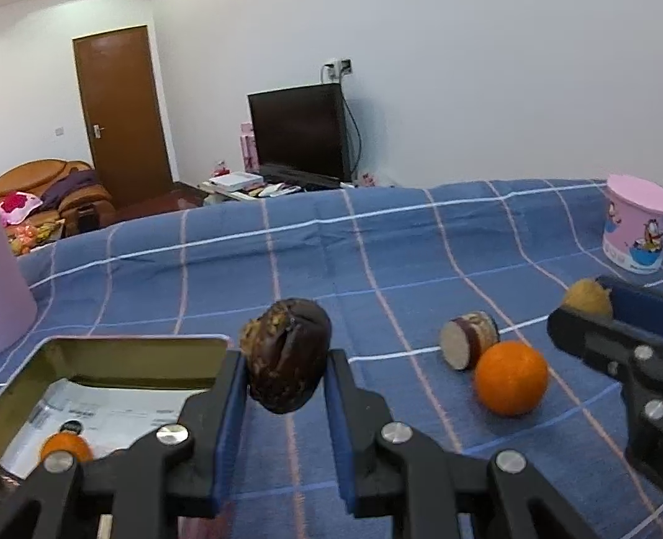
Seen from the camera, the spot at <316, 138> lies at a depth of 5.5 feet.
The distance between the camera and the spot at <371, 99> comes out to 5.0 feet.
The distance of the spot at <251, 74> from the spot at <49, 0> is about 9.6 feet.
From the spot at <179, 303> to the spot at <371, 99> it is 4.7 feet.
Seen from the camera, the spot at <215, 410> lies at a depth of 0.3 feet.
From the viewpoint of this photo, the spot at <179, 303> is 1.1 feet away.
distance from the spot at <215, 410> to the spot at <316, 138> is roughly 5.6 feet
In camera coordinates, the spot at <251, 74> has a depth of 7.2 feet.
